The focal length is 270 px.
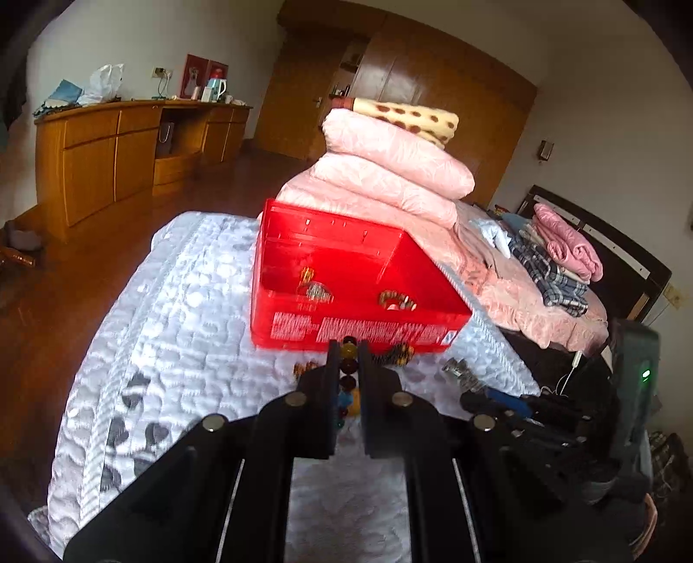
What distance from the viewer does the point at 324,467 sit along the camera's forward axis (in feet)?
0.55

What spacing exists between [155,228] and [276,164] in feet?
7.23

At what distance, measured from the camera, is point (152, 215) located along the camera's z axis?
48.93 inches

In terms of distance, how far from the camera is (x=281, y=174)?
8.750 feet

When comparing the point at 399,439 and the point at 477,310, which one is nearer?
the point at 399,439

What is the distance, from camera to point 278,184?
234.6 cm

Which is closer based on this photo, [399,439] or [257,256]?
[399,439]

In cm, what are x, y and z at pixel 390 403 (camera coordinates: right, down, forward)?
(1.4, 3.9, 8.1)

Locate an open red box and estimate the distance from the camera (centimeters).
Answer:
[359,322], 24.8 centimeters

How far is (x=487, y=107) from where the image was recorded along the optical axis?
259.5cm

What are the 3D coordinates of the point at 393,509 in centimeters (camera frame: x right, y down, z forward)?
(3.5, 17.3, 14.8)

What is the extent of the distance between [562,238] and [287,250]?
3.909ft

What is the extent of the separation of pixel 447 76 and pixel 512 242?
8.913 feet

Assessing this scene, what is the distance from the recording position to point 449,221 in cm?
105.7

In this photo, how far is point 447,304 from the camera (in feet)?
1.13

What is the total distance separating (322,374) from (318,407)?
0.064ft

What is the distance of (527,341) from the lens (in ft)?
3.27

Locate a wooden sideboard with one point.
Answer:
(112, 152)

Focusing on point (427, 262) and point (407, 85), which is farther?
point (407, 85)
